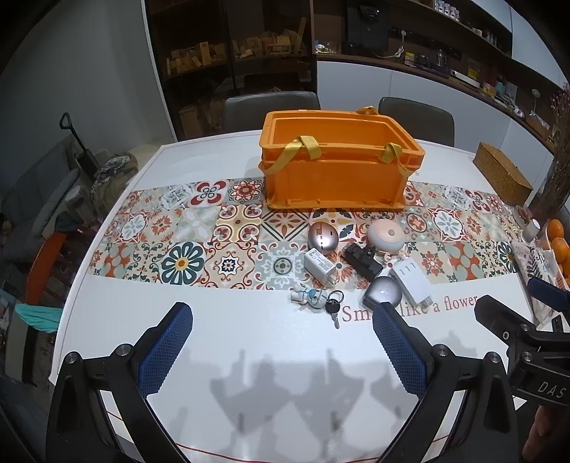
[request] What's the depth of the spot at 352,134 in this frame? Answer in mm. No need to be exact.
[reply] 454 millimetres
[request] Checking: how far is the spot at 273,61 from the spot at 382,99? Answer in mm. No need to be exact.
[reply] 1013 millimetres
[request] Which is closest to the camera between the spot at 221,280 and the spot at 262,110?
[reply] The spot at 221,280
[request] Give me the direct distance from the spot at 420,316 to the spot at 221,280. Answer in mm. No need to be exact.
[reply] 325 millimetres
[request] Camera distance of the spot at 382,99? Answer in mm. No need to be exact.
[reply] 603 millimetres
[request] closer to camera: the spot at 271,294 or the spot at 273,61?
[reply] The spot at 271,294
